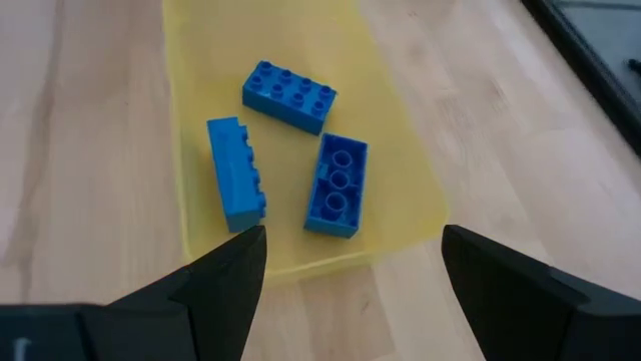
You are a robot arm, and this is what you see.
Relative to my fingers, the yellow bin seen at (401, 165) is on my right.
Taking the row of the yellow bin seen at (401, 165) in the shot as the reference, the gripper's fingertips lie below it.
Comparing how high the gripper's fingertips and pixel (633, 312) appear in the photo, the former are higher.
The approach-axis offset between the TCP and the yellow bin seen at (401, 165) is 6 inches.
